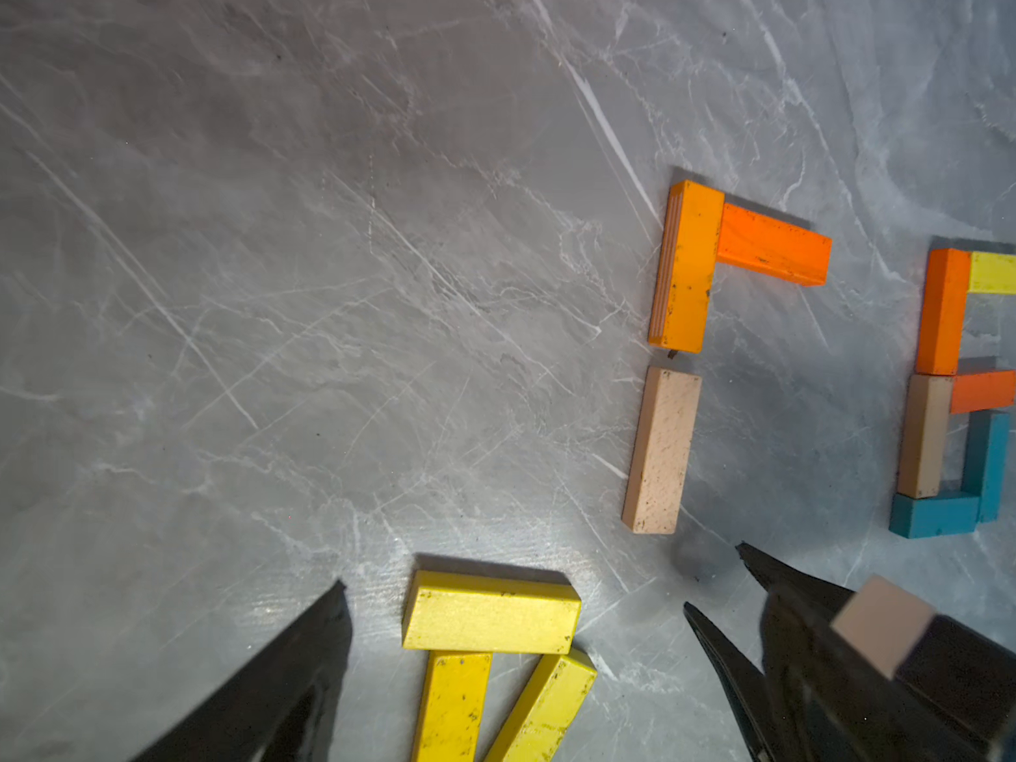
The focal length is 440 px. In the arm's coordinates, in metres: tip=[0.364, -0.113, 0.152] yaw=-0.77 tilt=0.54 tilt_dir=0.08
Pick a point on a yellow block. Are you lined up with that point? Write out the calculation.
Yellow block: at (463, 611)
Where the gripper would land: (460, 453)
Gap right in the picture ≈ -0.002 m
Gap up in the picture ≈ -0.071 m
Picture right, in the arm's axes = (cos(yaw), sin(yaw)) = (cos(-0.77), sin(-0.77)) = (0.718, -0.696)
Picture up, in the arm's axes = (-sin(yaw), cos(yaw)) = (0.696, 0.718)
Move = gap right * picture right + gap up * picture up = -0.002 * (0.718, -0.696) + (-0.071) * (0.696, 0.718) = (-0.051, -0.050) m
New position = tip + move = (0.364, -0.113) + (-0.051, -0.050) = (0.313, -0.163) m
Distance to move = sqrt((-0.051)^2 + (-0.050)^2) = 0.071 m
Lined up (within 0.02 m)? 0.071 >= 0.02, so no
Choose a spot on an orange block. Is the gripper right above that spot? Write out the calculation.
Orange block: at (948, 275)
Where the gripper would land: (460, 453)
Gap right in the picture ≈ 0.359 m
Gap up in the picture ≈ 0.096 m
Picture right, in the arm's axes = (cos(yaw), sin(yaw)) = (cos(-0.77), sin(-0.77)) = (0.718, -0.696)
Picture up, in the arm's axes = (-sin(yaw), cos(yaw)) = (0.696, 0.718)
Move = gap right * picture right + gap up * picture up = 0.359 * (0.718, -0.696) + 0.096 * (0.696, 0.718) = (0.325, -0.181) m
New position = tip + move = (0.364, -0.113) + (0.325, -0.181) = (0.689, -0.294) m
Distance to move = sqrt(0.325^2 + (-0.181)^2) = 0.372 m
Lined up (within 0.02 m)? 0.372 >= 0.02, so no
